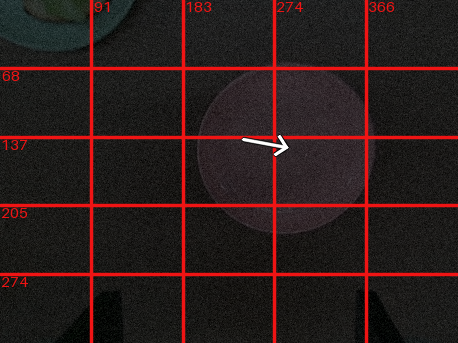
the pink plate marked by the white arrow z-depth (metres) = 0.456
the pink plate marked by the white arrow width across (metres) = 0.199
